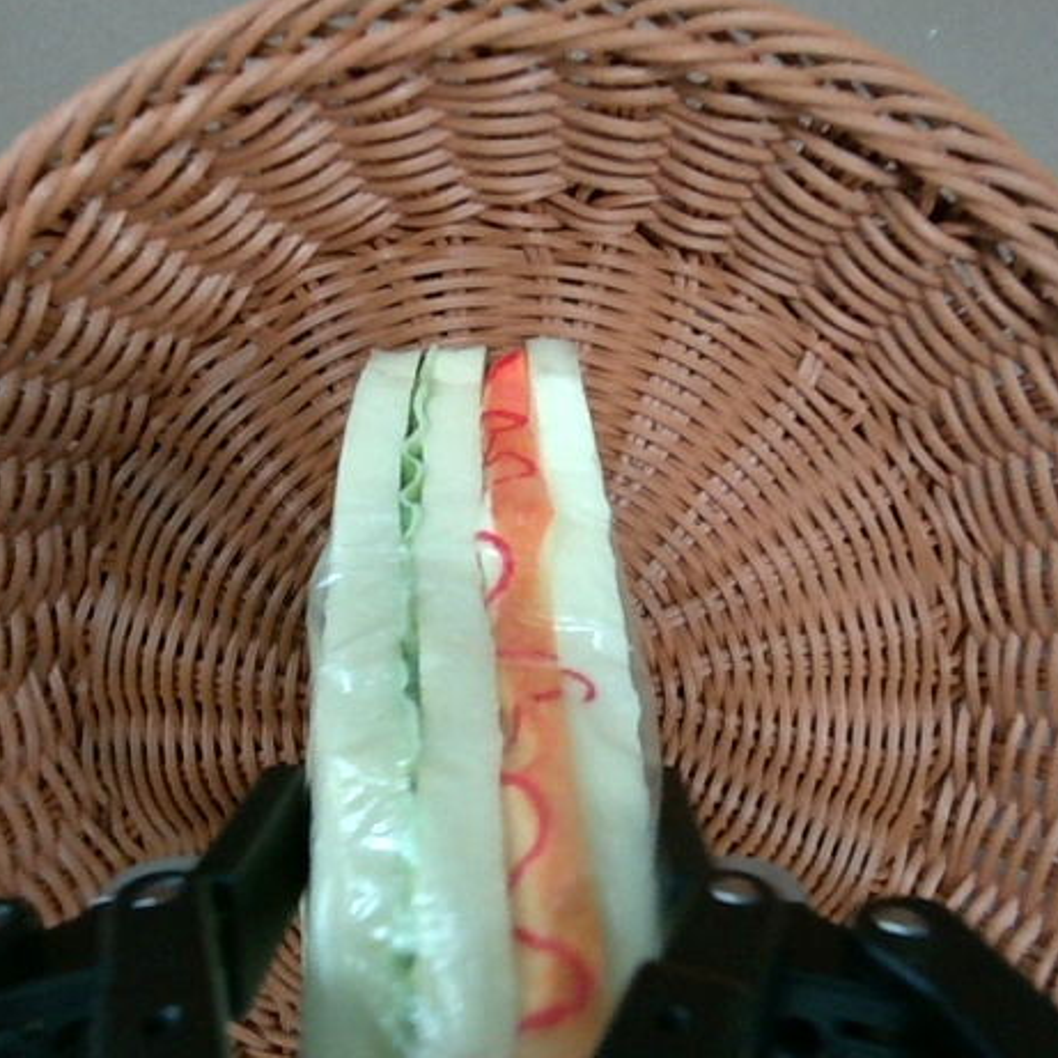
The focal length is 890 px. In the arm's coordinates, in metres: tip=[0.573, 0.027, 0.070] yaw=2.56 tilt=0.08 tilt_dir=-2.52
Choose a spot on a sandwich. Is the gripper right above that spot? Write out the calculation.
Sandwich: at (476, 717)
Spot straight below the gripper: (479, 804)
Error right in the picture ≈ 0.001 m
Error up in the picture ≈ 0.024 m
Picture right, in the arm's axes = (cos(yaw), sin(yaw)) = (cos(2.56), sin(2.56)) = (-0.836, 0.549)
Picture up, in the arm's axes = (-sin(yaw), cos(yaw)) = (-0.549, -0.836)
Move = error right * picture right + error up * picture up = 0.001 * (-0.836, 0.549) + 0.024 * (-0.549, -0.836) = (-0.014, -0.020) m
Target = tip + move = (0.573, 0.027) + (-0.014, -0.020) = (0.559, 0.007) m
Length of the move = sqrt((-0.014)^2 + (-0.020)^2) = 0.024 m
Lined up (within 0.02 m)? 0.024 >= 0.02, so no
